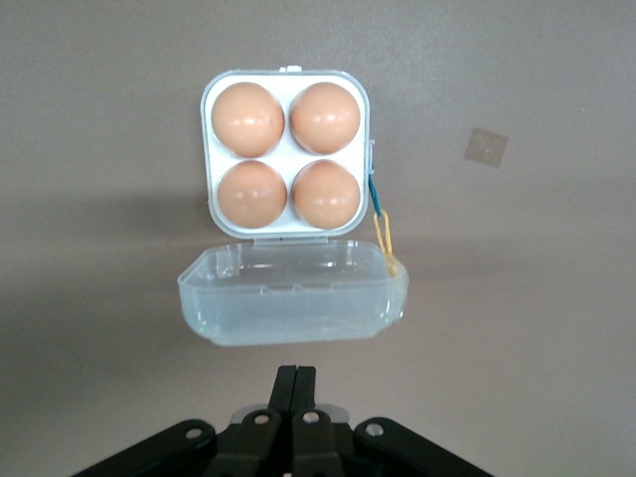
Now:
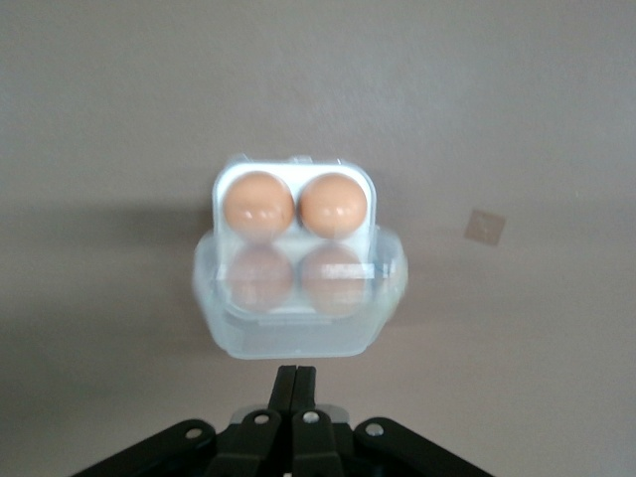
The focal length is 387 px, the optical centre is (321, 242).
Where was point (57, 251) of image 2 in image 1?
[48, 180]
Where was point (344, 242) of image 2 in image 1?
[337, 156]
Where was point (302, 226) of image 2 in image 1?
[294, 139]
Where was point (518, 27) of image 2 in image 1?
out of view
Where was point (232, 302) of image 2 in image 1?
[225, 222]
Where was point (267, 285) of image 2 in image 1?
[260, 201]
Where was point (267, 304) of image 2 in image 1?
[261, 222]
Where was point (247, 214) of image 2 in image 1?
[236, 123]
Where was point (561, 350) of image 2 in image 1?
[565, 277]
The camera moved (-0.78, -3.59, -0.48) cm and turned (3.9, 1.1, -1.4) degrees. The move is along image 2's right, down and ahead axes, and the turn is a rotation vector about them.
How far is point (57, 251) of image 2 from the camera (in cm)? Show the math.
In image 1: (48, 180)
Lens distortion: small
Without the rotation = (48, 180) rotated by (-3.9, -1.1, 1.4) degrees = (41, 199)
Disparity in y = 199 - 251 = -52 px
Pixels from centre = 199 - 242 = -43 px
Depth = (focal length * move down - pixels from centre * move ahead) / disparity = (387 * (-3.59) - (-43) * (-0.48)) / (-52) = (-1389.33 - 20.64) / (-52) = -1409.97 / (-52) = 27.1 cm
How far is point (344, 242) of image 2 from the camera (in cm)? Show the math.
In image 1: (337, 156)
Lens distortion: small
Without the rotation = (337, 156) rotated by (-3.9, -1.1, 1.4) degrees = (331, 184)
Disparity in y = 184 - 242 = -58 px
Pixels from centre = 184 - 242 = -58 px
Depth = (focal length * move down - pixels from centre * move ahead) / disparity = (387 * (-3.59) - (-58) * (-0.48)) / (-58) = (-1389.33 - 27.84) / (-58) = -1417.17 / (-58) = 24.4 cm
